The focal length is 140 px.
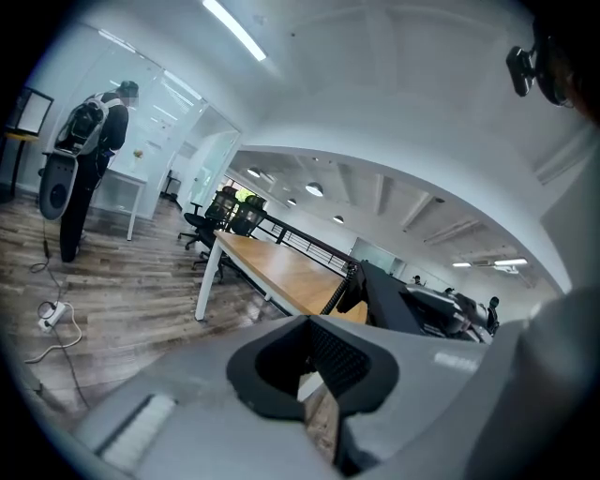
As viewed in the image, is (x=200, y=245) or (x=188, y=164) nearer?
(x=200, y=245)

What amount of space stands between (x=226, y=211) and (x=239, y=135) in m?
1.828

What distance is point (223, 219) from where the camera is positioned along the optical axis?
2.194 metres

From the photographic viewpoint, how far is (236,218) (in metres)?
1.965

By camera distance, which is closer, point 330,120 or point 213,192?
point 330,120

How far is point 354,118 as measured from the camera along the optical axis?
5.540ft

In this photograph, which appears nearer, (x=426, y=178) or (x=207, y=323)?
(x=207, y=323)

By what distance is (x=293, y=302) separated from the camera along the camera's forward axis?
524 mm

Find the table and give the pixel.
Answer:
[281,268]

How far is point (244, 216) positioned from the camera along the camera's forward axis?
1945 millimetres

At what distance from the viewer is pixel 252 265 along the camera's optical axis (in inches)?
25.69

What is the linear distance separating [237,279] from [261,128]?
10.305 feet

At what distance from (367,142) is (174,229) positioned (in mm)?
3511

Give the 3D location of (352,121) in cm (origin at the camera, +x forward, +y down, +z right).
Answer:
(170.3, -186.0, 77.0)

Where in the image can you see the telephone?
(394, 302)

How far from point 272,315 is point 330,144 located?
93.50 inches

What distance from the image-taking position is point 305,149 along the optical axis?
195.2 centimetres

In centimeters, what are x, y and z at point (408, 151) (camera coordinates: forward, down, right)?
(130.8, -112.0, 130.4)

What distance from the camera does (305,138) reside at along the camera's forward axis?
199.0cm
